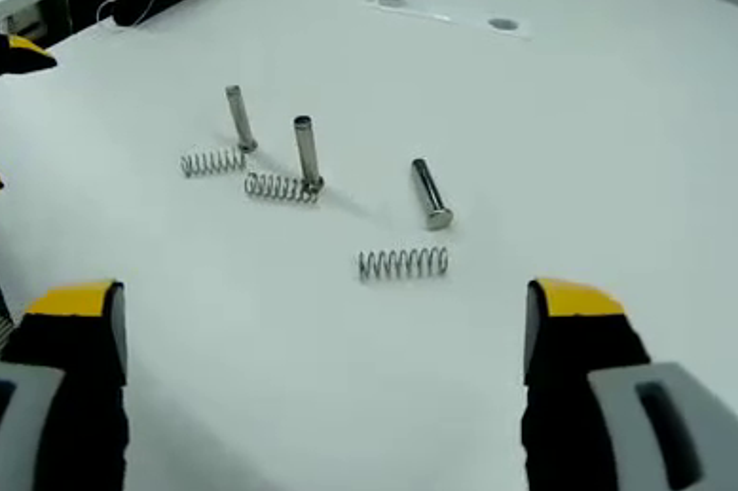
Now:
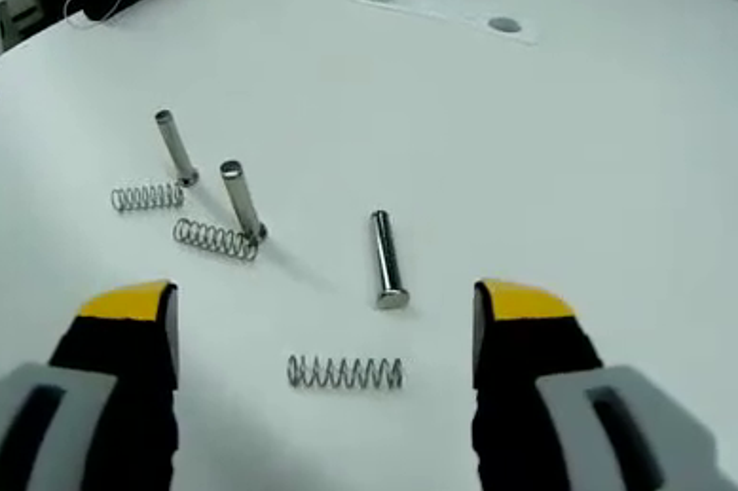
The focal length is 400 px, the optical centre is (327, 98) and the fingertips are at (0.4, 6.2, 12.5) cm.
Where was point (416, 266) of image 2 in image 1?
[455, 200]
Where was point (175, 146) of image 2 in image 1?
[240, 117]
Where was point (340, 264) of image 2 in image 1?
[390, 200]
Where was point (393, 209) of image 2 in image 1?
[430, 158]
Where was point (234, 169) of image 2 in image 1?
[305, 122]
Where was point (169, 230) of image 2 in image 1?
[240, 183]
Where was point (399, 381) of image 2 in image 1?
[446, 267]
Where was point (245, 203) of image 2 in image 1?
[310, 155]
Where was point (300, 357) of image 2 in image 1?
[367, 252]
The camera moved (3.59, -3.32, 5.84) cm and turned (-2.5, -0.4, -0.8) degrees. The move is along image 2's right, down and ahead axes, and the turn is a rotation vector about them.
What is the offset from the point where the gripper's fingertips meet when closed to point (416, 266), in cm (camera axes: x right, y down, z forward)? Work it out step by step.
Same point in image 1: (455, 200)
Lens distortion: too large to triangulate
Estimated depth ≈ 20.1 cm
Right of the camera ≈ 4.8 cm
Down from the camera ≈ 9.2 cm
From the fingertips = (right, down, depth) − fingertips = (4.8, 9.2, 20.1) − (0.4, 6.2, 12.5) = (4.4, 3.0, 7.6) cm
Between the fingers? no
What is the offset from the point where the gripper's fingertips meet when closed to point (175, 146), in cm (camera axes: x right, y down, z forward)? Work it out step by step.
Same point in image 1: (240, 117)
Lens distortion: too large to triangulate
Estimated depth ≈ 25.0 cm
Right of the camera ≈ -10.1 cm
Down from the camera ≈ 3.2 cm
From the fingertips = (right, down, depth) − fingertips = (-10.1, 3.2, 25.0) − (0.4, 6.2, 12.5) = (-10.5, -3.0, 12.5) cm
Between the fingers? no
